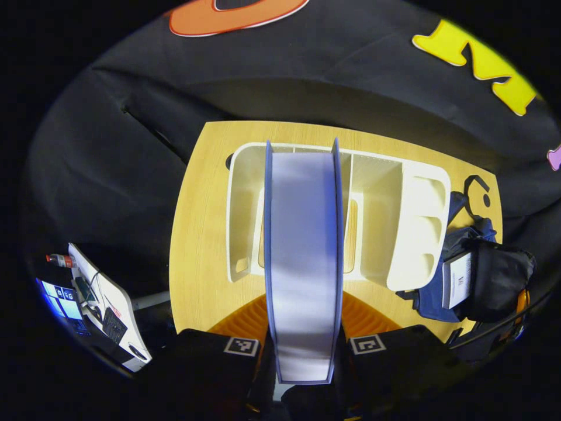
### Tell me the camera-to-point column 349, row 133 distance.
That's 16.8 inches.

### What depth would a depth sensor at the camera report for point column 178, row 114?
About 16.4 inches.

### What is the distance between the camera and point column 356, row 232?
Roughly 14.8 inches from the viewpoint.

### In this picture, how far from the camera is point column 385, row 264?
9.8 inches.

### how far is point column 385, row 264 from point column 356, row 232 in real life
I get 5.3 inches.

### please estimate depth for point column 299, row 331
It's about 3.5 inches away.

